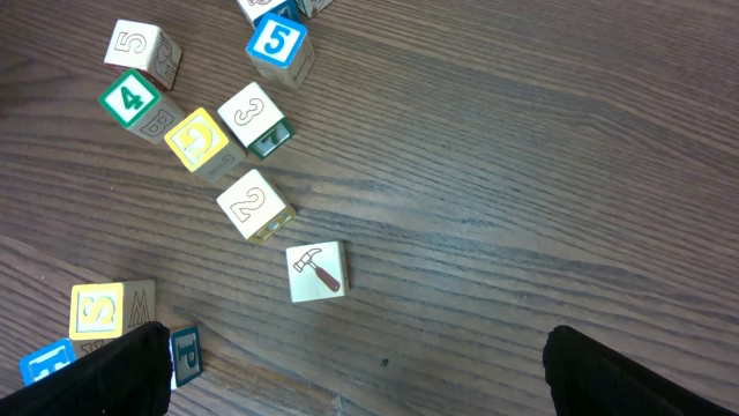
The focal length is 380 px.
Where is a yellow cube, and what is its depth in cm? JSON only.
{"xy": [199, 141], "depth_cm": 22.2}
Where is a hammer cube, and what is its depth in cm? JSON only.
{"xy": [318, 272], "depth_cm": 20.7}
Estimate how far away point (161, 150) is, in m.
0.254
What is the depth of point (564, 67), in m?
0.251
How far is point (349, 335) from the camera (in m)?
0.230
